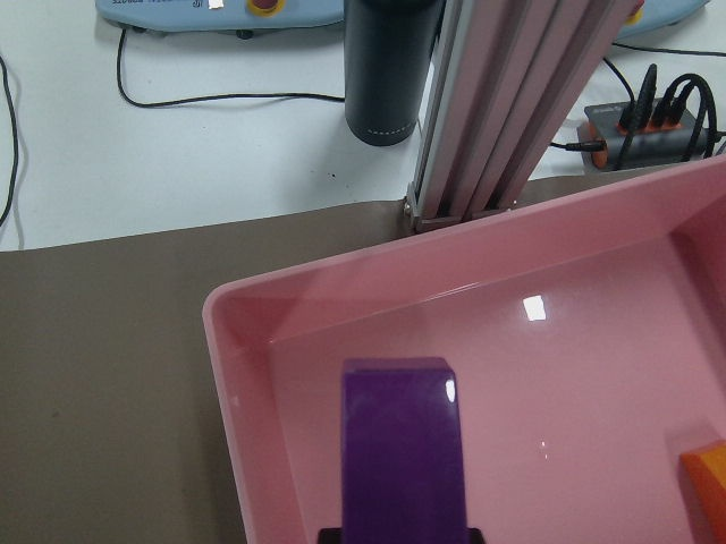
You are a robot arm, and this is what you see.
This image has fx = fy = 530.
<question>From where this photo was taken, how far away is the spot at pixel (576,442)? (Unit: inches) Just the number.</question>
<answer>12.7</answer>
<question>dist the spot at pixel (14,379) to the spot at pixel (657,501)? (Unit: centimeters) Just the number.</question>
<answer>40.7</answer>
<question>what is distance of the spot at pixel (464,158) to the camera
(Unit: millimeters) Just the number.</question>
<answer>276</answer>
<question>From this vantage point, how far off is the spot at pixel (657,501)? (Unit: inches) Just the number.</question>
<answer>12.3</answer>
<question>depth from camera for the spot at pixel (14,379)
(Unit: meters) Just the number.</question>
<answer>0.340</answer>
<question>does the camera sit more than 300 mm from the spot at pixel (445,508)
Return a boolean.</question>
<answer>false</answer>
